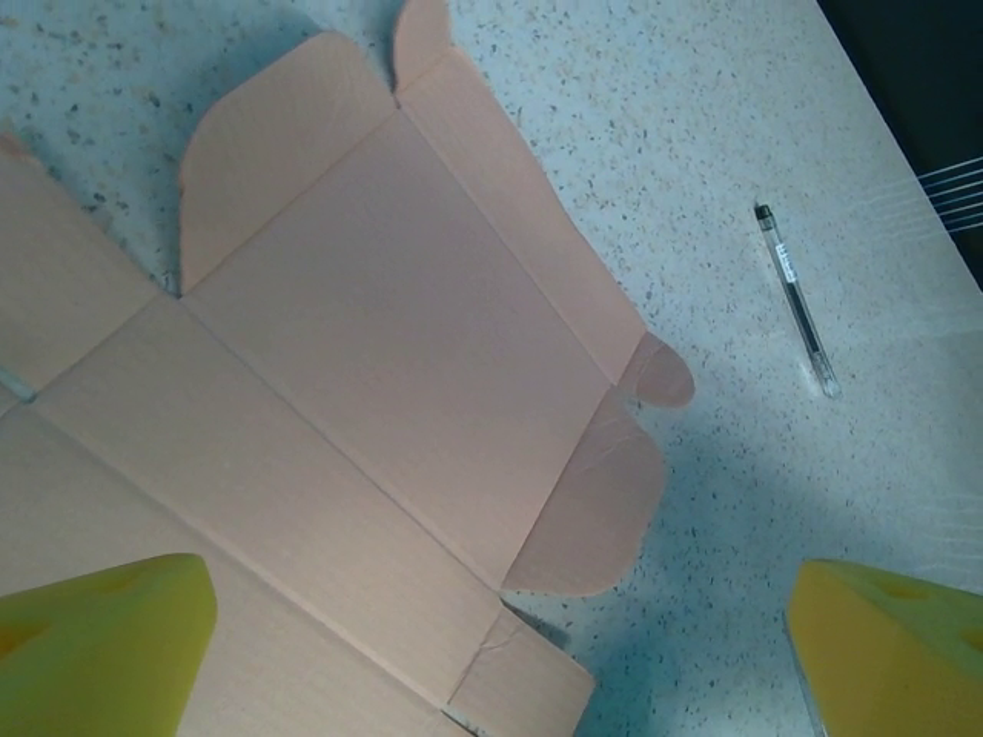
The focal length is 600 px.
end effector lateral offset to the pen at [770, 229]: 16.8 centimeters to the right
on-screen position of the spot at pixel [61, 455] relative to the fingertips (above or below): above
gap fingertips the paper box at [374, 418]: 10.4 centimeters
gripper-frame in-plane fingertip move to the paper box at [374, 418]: 4.0 centimeters to the left and 2.7 centimeters down
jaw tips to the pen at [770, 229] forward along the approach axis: 30.7 centimeters
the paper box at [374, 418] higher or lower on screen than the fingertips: higher
